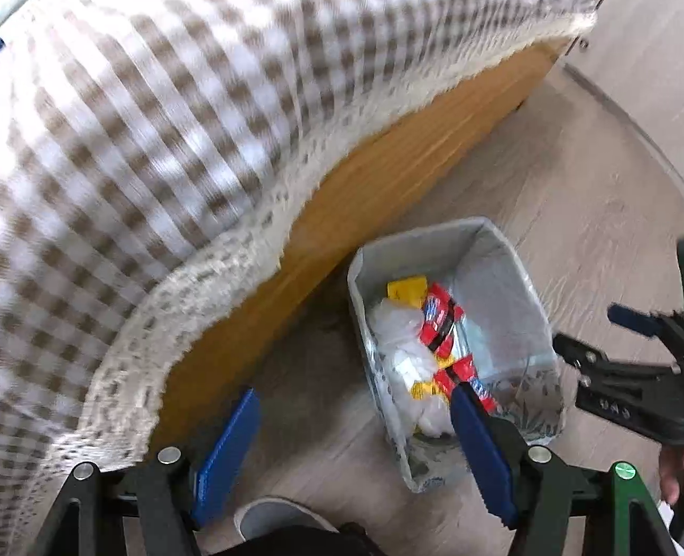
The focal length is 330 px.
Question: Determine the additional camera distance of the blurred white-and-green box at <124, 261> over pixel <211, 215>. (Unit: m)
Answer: not visible

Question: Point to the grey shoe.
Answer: <273, 518>

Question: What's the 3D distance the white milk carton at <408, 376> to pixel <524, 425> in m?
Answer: not in the image

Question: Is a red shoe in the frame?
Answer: nope

